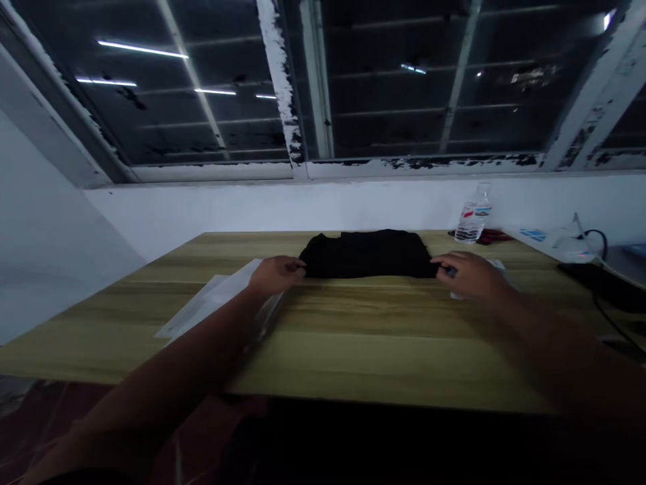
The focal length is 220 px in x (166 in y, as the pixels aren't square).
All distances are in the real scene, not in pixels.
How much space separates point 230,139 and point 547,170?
1.08 metres

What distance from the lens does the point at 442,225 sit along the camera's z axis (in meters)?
0.75

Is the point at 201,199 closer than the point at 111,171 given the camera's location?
Yes

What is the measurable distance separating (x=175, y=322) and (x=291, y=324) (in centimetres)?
23.2

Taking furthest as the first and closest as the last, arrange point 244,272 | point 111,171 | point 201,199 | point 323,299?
point 111,171
point 201,199
point 244,272
point 323,299

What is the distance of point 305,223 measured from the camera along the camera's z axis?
30.38 inches

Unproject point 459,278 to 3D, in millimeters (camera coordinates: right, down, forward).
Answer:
(244, 84, 362)

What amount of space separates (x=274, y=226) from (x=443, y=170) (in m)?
0.63

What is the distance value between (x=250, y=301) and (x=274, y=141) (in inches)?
27.13

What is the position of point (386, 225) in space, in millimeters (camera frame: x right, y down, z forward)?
(227, -80, 741)

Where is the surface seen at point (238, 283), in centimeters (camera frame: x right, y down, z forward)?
(-19.1, 12.7, 52.1)

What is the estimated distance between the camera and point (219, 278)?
21.97 inches

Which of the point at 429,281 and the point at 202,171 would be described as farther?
the point at 202,171

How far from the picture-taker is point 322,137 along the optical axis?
27.52 inches

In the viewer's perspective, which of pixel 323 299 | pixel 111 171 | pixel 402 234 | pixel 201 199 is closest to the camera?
pixel 323 299

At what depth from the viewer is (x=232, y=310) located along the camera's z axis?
38.5cm

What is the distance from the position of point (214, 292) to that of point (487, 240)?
2.560 ft

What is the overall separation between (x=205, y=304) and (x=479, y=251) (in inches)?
28.00

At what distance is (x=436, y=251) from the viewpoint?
1.956 feet

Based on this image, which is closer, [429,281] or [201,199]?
[429,281]

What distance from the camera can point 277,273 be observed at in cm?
42.0

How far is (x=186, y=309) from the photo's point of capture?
1.549 feet

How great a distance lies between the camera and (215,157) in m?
0.87
